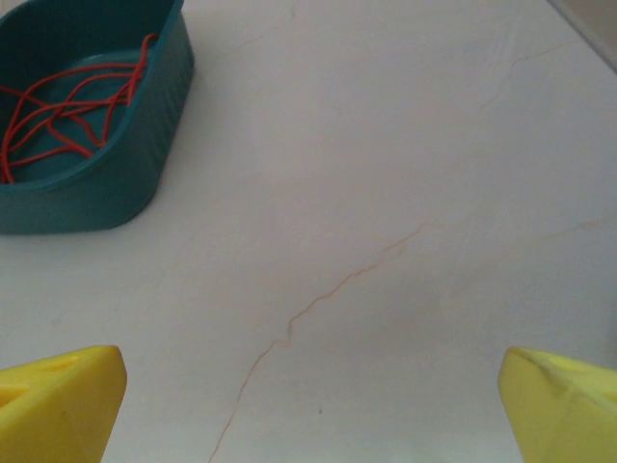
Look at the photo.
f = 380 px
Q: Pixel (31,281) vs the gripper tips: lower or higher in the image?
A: Higher.
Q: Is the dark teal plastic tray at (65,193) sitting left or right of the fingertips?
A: Left.
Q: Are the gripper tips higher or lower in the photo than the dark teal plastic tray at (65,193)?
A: Lower.
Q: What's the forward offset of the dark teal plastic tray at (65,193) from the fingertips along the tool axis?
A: About 133 mm.
